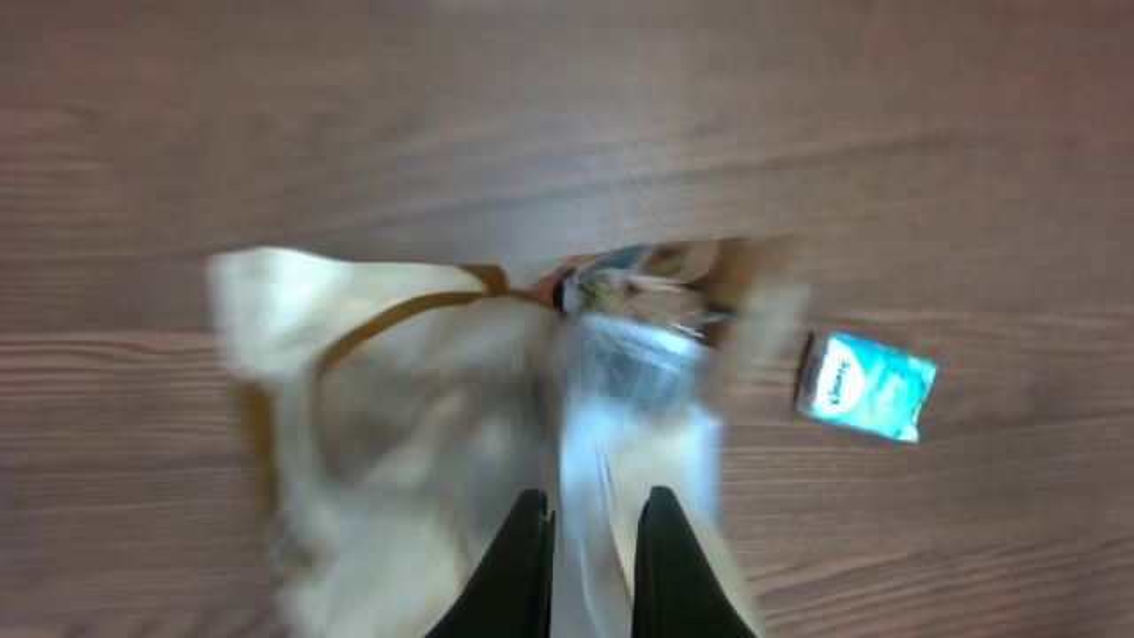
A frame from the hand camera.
Can you estimate how wide the green packet actually is, in centimetres?
5 cm
Roughly how long would you say the green packet is, in centimetres?
8 cm
